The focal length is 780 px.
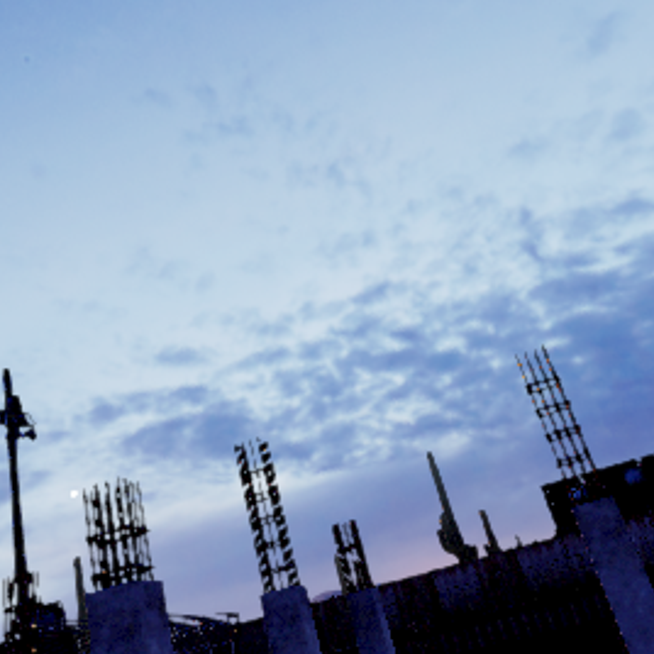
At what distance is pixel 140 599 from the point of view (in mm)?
8200

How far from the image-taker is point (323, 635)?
39.1m

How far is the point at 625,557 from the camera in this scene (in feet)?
38.1

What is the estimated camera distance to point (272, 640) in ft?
41.4

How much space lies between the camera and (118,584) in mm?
8324

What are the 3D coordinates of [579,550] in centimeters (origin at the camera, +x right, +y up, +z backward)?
(1097, -981, -3704)

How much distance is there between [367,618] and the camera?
17.2 m

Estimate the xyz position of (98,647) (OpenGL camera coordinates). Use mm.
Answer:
(-2387, -3261, -8112)

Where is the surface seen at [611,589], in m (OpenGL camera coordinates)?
(3.83, -3.57, -11.55)

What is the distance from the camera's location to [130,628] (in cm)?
808

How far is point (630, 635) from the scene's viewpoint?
11.3 metres

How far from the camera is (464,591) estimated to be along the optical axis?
37.9 metres
